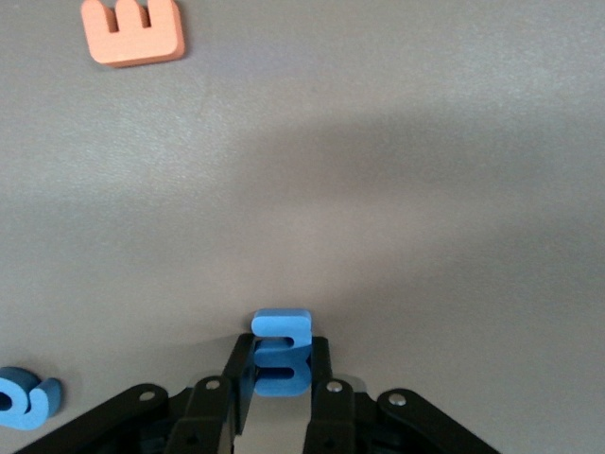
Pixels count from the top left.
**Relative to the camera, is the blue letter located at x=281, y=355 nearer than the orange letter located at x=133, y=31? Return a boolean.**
false

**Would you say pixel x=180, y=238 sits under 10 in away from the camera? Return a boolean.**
true

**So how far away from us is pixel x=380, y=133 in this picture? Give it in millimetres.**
approximately 138 mm

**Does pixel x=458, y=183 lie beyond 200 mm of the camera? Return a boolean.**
false

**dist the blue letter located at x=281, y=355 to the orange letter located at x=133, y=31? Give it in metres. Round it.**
approximately 0.13 m

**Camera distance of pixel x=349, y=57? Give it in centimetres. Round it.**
approximately 13 cm

